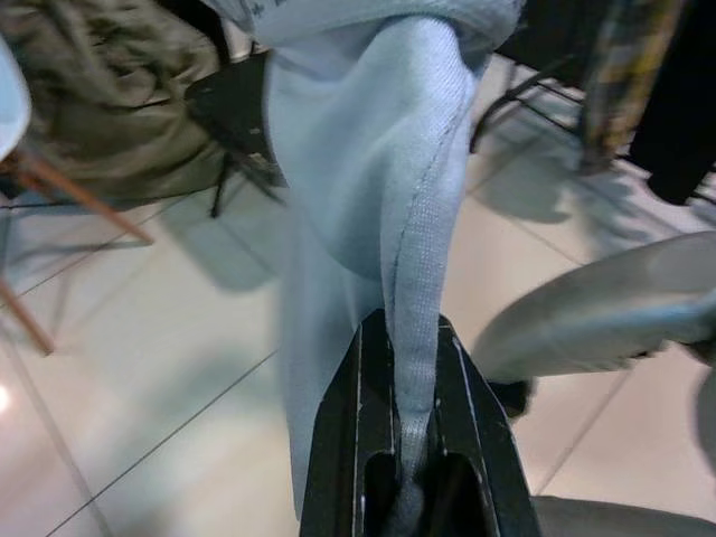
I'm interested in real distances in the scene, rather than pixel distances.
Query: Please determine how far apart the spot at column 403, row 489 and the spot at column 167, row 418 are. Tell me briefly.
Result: About 94.9 centimetres.
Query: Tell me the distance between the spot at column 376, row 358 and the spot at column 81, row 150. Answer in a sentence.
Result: It's about 120.5 centimetres.
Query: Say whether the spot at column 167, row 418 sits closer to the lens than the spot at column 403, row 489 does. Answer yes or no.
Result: No
